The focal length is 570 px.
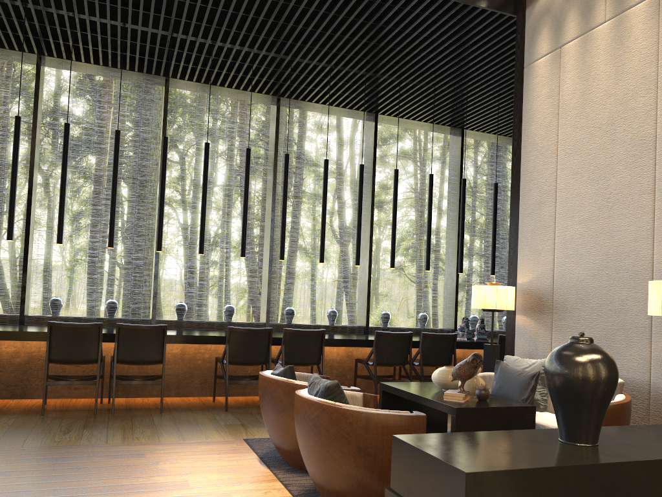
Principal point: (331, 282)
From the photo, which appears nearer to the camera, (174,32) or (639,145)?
(639,145)

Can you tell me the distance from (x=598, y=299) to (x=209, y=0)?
175 inches

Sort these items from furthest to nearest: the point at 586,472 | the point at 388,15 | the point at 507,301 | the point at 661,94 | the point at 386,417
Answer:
the point at 388,15
the point at 507,301
the point at 661,94
the point at 386,417
the point at 586,472

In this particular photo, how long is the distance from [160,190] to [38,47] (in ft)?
8.38

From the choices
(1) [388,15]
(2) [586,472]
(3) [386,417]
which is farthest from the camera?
(1) [388,15]

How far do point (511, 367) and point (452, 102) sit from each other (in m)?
4.67

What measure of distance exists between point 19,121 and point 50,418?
301cm

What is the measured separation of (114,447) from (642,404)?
3716 millimetres

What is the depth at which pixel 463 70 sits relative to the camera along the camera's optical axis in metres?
6.91

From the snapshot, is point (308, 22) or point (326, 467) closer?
point (326, 467)

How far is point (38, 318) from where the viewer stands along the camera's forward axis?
6.92m

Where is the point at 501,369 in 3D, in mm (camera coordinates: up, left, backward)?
(-686, -1343, -4496)

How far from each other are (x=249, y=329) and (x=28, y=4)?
13.2ft

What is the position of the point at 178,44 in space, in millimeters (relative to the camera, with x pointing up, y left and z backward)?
(2678, 1722, -6444)

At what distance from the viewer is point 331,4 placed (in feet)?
19.4

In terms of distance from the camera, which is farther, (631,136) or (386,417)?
(631,136)

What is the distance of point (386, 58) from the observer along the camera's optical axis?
21.5 feet

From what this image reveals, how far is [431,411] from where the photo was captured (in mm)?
4405

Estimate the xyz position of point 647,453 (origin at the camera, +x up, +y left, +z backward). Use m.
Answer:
(-0.72, -1.34, -2.42)

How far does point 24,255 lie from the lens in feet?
22.4

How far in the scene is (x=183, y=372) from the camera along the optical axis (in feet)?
20.6

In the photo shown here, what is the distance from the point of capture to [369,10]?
551 cm

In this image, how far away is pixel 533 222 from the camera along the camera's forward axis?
512 centimetres
